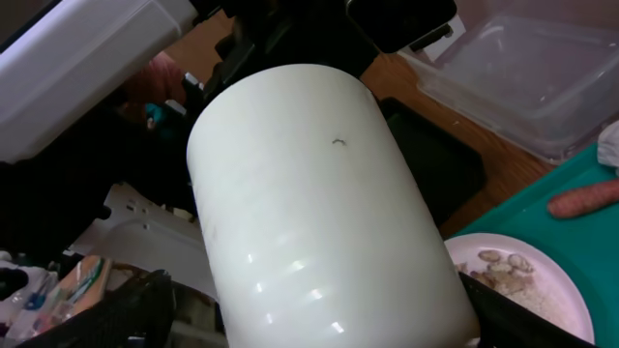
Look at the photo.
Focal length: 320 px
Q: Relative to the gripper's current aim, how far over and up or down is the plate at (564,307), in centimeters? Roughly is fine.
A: 25cm to the right and 17cm down
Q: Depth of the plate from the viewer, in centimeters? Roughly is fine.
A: approximately 30cm
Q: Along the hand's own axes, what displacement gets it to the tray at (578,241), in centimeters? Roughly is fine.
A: 28cm to the right, 13cm down and 20cm forward
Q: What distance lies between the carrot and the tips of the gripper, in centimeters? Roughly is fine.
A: approximately 37cm
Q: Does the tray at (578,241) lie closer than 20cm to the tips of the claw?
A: nope
